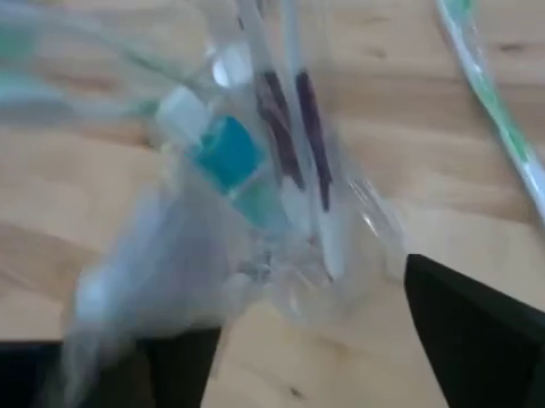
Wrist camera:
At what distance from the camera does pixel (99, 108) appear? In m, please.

0.326

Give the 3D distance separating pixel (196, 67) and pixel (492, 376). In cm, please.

28.6

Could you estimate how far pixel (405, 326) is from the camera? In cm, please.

19.0

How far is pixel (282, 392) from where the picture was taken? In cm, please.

20.5

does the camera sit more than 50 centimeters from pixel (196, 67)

no

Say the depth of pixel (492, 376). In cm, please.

6.8

